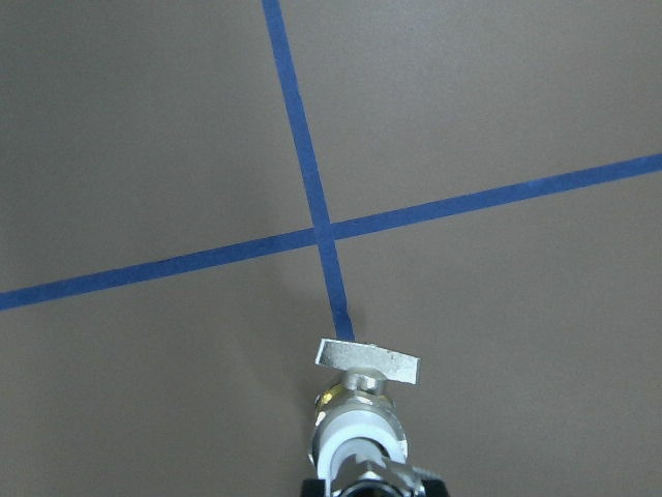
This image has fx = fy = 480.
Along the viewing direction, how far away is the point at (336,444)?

That's 19 cm.

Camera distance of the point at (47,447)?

That's 27 cm.

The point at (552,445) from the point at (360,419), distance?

Estimated: 15 cm.

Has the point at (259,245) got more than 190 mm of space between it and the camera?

yes

